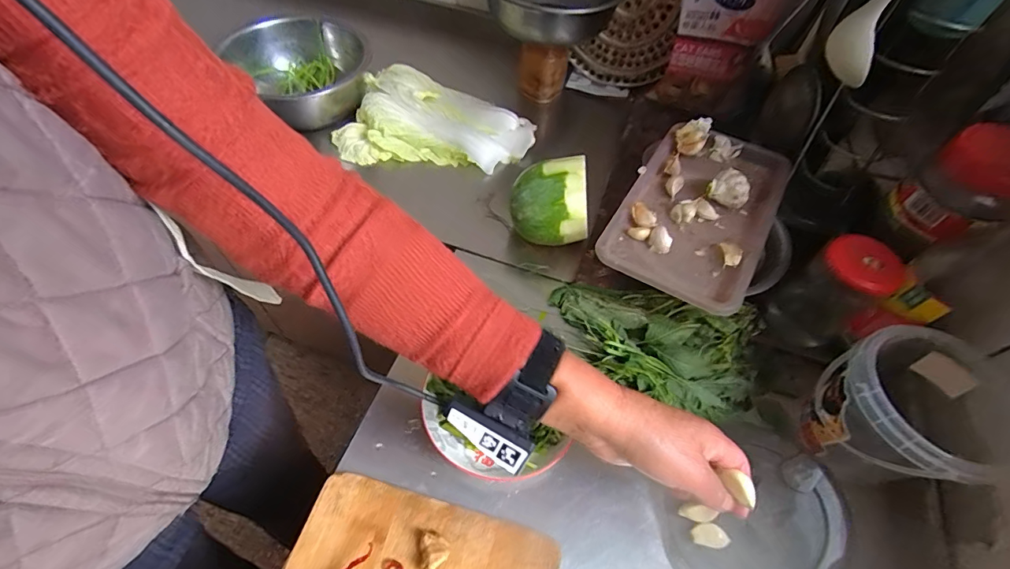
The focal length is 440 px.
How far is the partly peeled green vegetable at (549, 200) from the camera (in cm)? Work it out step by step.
Endpoints: (549, 159), (549, 246)
Actual size ≈ 10.8 cm
Apparent size = 246 − 159 = 87 px
Depth = focal length × actual size / apparent size = 440 × 10.8 / 87 = 54.6 cm
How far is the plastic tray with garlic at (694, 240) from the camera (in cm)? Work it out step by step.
Endpoints: (730, 137), (661, 291)
Actual size ≈ 19.6 cm
Apparent size = √((730 − 661)² + (291 − 137)²) = 169 px
Depth = focal length × actual size / apparent size = 440 × 19.6 / 169 = 51.0 cm
